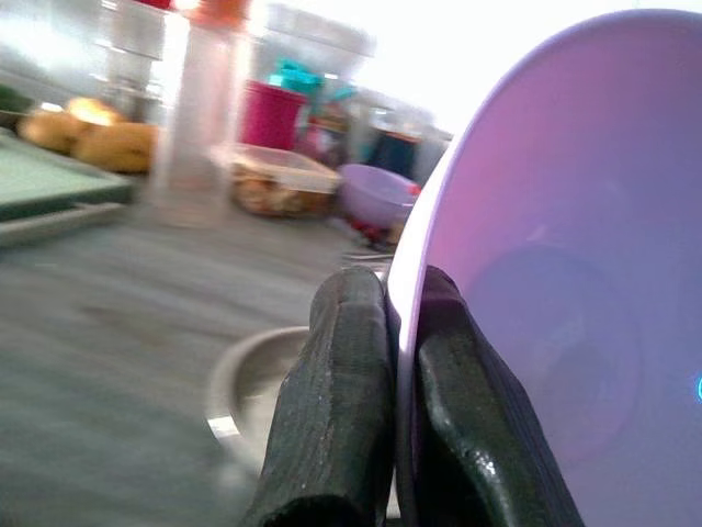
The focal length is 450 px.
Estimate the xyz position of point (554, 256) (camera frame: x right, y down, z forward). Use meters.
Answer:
(0.064, 0.000, 0.137)

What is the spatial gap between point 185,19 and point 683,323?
1.474ft

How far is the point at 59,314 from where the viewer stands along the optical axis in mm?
281

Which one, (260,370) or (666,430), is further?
(260,370)

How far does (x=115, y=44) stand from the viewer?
79.9cm

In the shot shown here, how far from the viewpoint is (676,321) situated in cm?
14.2

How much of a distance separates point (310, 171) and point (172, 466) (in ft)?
1.405

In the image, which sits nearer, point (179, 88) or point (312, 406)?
point (312, 406)

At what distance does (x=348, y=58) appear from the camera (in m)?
0.793

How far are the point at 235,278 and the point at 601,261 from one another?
31.3 centimetres

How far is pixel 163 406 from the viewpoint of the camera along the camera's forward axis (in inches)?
9.17

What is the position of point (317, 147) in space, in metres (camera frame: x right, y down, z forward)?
(-0.054, -0.187, 0.761)

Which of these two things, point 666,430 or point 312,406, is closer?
point 312,406

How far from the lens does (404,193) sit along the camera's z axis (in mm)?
678

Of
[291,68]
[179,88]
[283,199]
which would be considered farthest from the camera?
[291,68]

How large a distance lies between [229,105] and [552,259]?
1.286ft

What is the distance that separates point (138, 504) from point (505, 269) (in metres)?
0.174

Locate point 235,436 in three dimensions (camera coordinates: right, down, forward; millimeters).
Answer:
(-54, 86, 211)

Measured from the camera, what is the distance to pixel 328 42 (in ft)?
2.608

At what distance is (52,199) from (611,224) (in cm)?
44.0

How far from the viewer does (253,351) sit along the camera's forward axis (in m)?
0.252

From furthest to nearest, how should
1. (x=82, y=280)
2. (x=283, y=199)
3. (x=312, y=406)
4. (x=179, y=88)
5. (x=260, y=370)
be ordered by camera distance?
(x=283, y=199), (x=179, y=88), (x=82, y=280), (x=260, y=370), (x=312, y=406)

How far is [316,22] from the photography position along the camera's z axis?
792 mm
